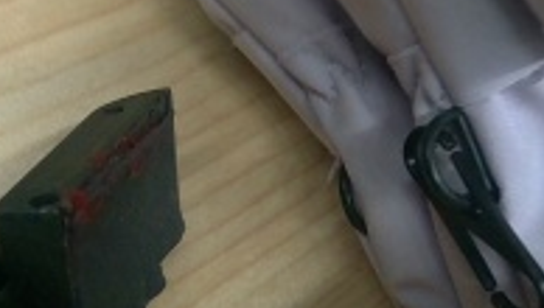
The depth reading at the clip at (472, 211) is 7.8 cm.
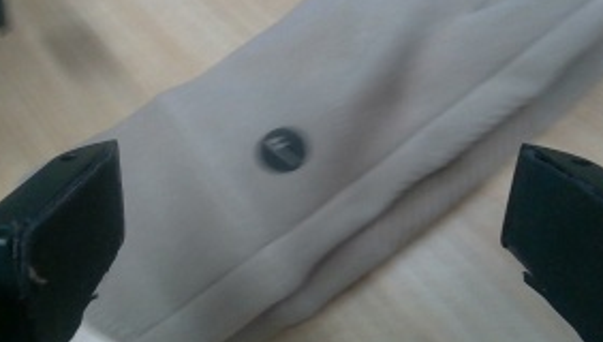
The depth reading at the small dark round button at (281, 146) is 14.0 cm.
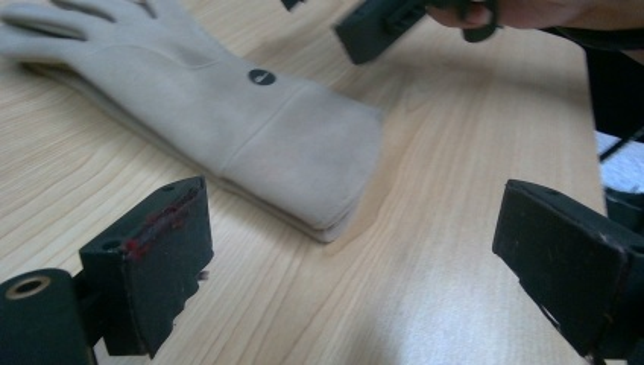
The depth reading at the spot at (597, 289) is 6.5 cm.
